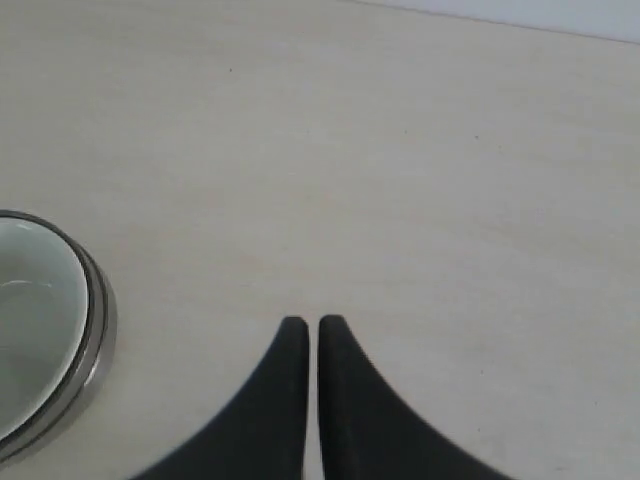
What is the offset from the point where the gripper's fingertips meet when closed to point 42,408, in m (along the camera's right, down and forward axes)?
(-0.130, 0.056, 0.114)

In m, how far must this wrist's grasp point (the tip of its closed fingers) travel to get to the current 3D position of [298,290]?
0.238

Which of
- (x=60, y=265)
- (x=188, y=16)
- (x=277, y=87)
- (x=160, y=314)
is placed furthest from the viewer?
(x=188, y=16)

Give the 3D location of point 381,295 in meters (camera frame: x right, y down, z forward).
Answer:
(0.046, 0.054, 0.357)

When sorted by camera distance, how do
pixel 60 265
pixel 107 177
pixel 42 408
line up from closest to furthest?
pixel 42 408, pixel 60 265, pixel 107 177

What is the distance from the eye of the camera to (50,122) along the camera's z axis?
1.387ft

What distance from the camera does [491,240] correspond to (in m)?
0.381

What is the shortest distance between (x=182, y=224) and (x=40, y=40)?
25.0cm

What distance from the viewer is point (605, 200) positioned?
0.401 m

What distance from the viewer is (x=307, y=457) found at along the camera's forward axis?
12.09 inches

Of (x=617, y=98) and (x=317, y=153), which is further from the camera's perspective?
(x=617, y=98)

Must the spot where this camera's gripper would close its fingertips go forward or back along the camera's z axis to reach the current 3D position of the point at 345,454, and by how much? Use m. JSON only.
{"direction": "back", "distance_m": 0.056}

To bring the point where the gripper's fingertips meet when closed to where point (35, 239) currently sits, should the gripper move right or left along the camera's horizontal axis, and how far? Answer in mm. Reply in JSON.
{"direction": "left", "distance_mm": 160}

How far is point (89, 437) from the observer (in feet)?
1.011

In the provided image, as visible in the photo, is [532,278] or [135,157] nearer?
[532,278]

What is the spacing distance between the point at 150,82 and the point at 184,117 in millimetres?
53

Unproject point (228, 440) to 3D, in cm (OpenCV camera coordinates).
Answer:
(-1.2, 3.0, 6.8)

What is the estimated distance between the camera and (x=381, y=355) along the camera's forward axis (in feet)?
1.103

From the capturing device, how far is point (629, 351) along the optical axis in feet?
1.122

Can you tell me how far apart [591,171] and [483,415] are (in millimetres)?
226

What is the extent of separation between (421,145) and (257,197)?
0.483 ft

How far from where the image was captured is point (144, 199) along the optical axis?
0.390 meters

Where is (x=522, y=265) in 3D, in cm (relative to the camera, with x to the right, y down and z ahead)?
(15.3, 3.3, 37.1)

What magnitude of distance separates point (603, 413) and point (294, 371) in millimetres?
316

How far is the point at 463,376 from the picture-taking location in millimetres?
331

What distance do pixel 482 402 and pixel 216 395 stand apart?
0.568ft

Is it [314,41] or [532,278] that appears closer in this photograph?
[532,278]
